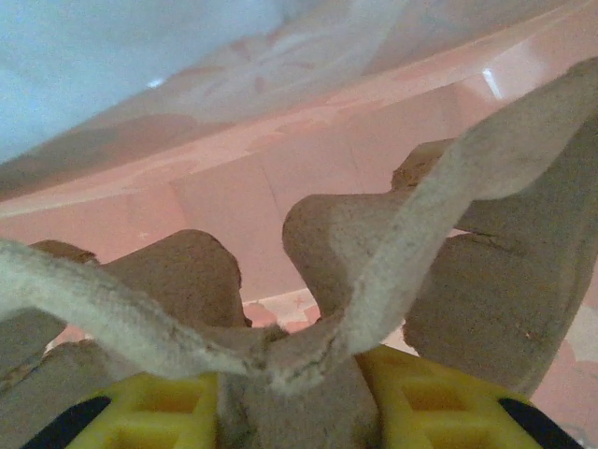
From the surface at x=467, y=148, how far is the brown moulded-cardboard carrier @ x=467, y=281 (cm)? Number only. 5.9
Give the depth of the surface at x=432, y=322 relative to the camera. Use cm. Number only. 11.6
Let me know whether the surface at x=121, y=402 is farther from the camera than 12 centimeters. No.
